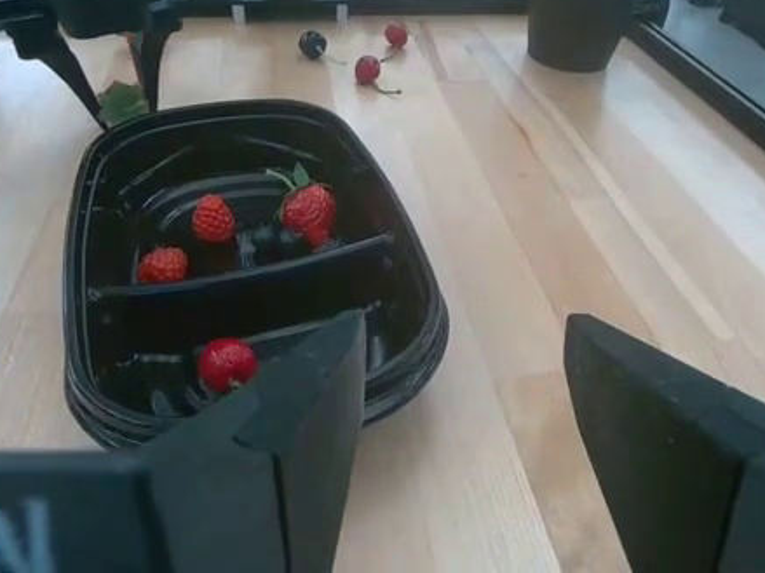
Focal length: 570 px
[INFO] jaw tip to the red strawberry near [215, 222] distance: 9.6 inches
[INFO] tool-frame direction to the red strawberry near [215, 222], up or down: down
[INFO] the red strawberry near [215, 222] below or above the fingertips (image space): above
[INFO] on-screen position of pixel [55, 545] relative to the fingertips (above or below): below
